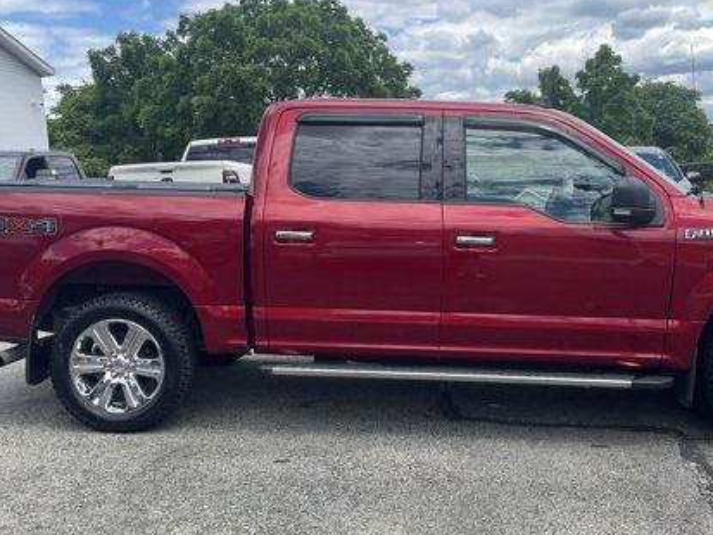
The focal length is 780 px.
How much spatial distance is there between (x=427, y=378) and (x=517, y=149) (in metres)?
1.46

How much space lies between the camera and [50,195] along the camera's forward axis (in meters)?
4.79

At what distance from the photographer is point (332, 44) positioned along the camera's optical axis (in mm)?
33129

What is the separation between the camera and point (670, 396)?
5341 mm

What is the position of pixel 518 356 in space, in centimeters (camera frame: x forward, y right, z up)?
(452, 96, -52)

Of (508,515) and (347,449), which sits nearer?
(508,515)

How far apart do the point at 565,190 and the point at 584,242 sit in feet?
1.13

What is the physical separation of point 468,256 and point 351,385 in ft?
5.56

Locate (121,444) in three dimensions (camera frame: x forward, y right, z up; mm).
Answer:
(4627, -1359, -1029)

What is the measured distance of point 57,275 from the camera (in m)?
4.78

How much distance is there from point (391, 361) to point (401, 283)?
550 mm

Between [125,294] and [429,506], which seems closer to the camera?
[429,506]

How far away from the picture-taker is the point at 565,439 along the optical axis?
179 inches

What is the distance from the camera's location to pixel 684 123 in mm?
37628

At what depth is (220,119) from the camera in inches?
1234

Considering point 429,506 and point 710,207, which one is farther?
point 710,207

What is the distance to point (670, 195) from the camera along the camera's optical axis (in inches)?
172

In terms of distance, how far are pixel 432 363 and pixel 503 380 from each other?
1.65 feet

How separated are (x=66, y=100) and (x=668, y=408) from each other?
152 ft

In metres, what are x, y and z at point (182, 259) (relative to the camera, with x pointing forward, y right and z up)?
(4.66, -1.02, 0.05)

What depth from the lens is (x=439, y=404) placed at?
204 inches
